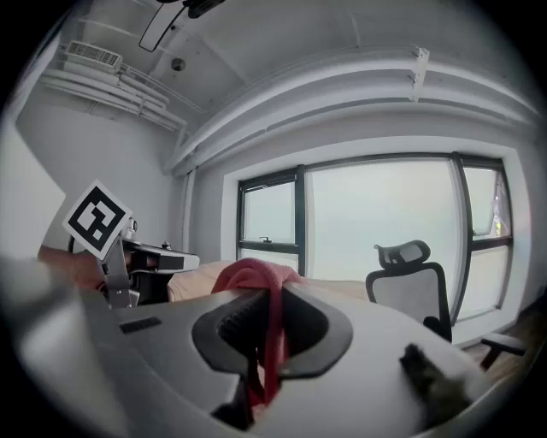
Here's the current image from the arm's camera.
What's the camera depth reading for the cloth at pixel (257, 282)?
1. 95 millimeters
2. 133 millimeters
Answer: 1
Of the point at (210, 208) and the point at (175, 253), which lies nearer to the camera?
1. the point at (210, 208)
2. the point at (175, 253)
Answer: 2
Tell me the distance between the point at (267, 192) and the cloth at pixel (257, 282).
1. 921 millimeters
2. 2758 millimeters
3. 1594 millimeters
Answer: 3
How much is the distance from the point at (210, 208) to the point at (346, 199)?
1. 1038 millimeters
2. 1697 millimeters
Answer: 2
